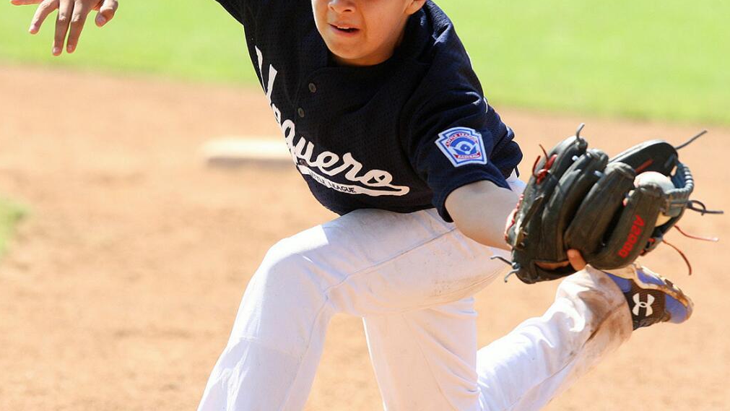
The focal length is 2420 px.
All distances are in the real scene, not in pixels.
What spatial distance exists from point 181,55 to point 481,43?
371 cm

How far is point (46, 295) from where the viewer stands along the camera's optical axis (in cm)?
1313

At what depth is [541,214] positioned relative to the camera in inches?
218

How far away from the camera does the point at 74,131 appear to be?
19084 mm

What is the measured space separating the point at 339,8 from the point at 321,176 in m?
0.79

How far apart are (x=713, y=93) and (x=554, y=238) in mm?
18477

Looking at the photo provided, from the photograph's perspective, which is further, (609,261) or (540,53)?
(540,53)

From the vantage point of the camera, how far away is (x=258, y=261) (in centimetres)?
1441

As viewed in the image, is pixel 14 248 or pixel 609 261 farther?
pixel 14 248

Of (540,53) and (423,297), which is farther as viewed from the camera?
(540,53)

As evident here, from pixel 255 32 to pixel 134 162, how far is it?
10826 millimetres

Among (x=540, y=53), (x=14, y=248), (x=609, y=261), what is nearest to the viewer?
(x=609, y=261)

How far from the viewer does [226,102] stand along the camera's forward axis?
21.5 m

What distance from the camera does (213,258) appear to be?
572 inches

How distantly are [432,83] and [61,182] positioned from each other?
10764mm

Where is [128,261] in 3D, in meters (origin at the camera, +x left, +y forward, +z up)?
(1.40, 14.31, -0.33)

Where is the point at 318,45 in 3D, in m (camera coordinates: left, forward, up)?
(0.13, 6.67, 0.44)

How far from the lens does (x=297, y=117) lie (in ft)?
22.2

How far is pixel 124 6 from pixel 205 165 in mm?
11155

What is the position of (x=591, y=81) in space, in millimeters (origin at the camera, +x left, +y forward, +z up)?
(-2250, 24089, 1229)

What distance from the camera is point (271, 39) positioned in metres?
6.92

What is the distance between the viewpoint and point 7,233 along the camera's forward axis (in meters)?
14.7

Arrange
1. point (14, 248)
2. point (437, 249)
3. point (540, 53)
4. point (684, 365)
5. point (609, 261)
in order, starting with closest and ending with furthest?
point (609, 261) < point (437, 249) < point (684, 365) < point (14, 248) < point (540, 53)
